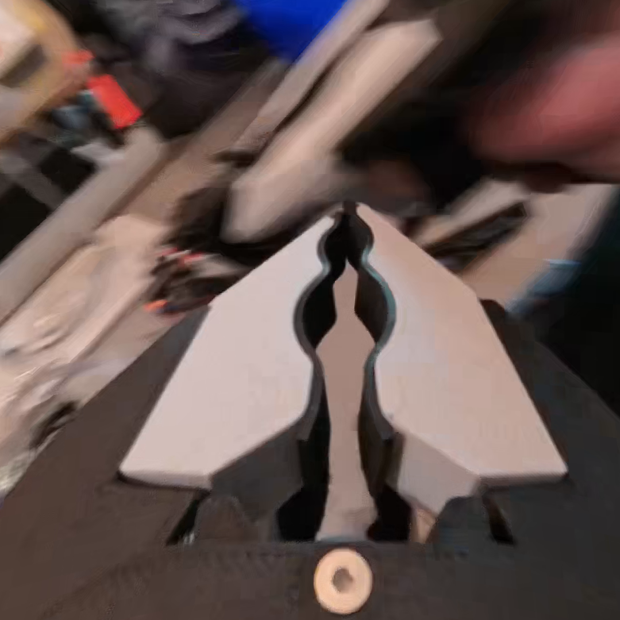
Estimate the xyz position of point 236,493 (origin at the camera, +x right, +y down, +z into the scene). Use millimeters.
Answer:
(-10, 25, 69)

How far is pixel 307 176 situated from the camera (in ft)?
0.458

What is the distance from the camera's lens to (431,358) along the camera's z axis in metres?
0.081

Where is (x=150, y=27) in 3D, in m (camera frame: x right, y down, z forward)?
(-0.180, -0.325, 0.511)

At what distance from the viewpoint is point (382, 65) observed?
0.119 metres

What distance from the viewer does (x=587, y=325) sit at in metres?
0.176

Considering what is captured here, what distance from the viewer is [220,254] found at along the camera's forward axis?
187 millimetres

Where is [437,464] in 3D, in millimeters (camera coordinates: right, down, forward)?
(18, 21, 67)

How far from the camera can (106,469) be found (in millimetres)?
69

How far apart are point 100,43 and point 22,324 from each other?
0.318 m

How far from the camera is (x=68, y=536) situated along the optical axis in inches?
2.47

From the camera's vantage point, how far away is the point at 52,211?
1.334 meters

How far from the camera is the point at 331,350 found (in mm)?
269
